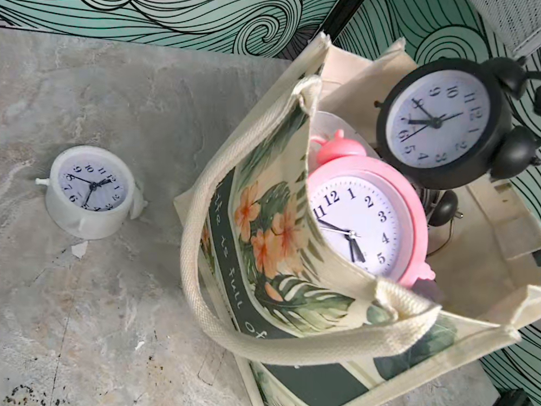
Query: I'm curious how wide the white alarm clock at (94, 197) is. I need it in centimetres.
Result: 9.3 cm.
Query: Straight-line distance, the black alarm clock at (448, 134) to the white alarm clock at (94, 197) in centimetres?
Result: 32.5 cm.
